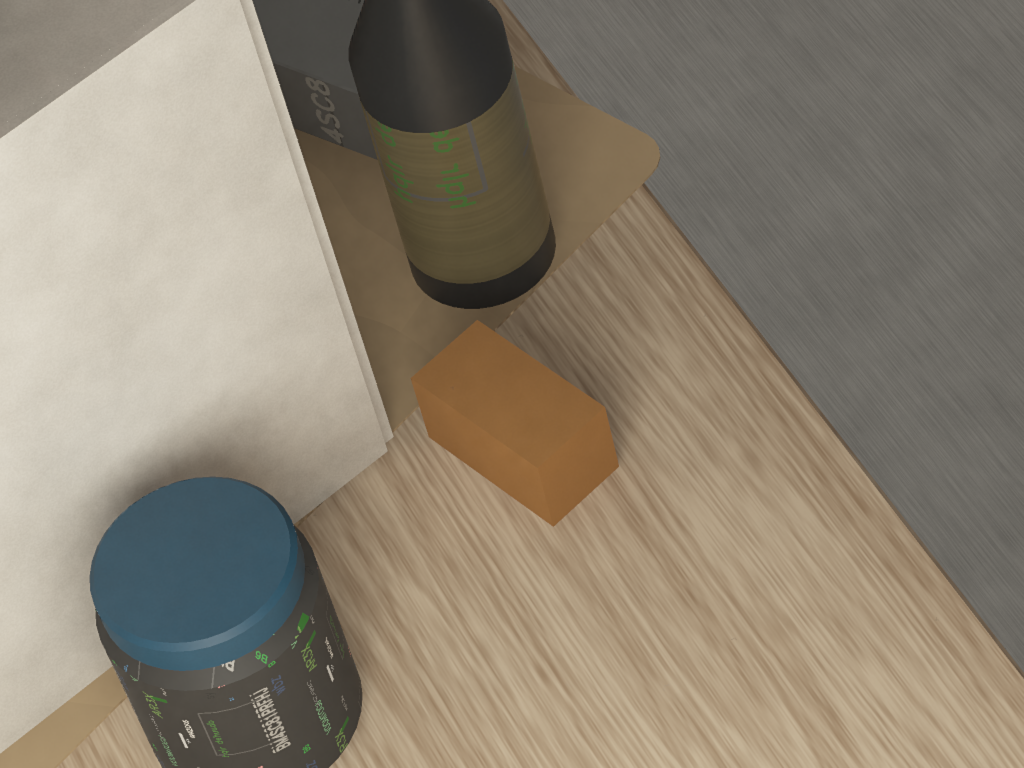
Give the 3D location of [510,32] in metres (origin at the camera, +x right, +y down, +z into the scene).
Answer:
(-0.001, -0.142, 1.312)

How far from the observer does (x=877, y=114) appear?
208.0 cm

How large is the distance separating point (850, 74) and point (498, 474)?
0.999m

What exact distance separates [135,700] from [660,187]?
1.053 m

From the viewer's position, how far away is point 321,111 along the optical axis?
4.182 ft

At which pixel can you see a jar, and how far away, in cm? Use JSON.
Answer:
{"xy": [224, 630], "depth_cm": 103.0}

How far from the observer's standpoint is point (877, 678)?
3.582 ft

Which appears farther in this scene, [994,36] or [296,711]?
[994,36]

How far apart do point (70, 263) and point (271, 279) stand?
3.55 inches

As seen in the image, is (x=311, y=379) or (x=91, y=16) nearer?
(x=91, y=16)

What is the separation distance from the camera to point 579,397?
1.144 m

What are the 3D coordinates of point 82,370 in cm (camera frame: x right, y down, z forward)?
(-13.9, -0.4, 105.3)

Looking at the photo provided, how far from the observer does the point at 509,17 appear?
4.324 feet

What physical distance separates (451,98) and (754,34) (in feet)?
3.385

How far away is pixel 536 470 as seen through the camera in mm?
1129

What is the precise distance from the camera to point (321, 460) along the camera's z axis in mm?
1164

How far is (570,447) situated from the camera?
1136 millimetres

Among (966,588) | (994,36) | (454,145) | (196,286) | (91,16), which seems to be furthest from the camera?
(994,36)
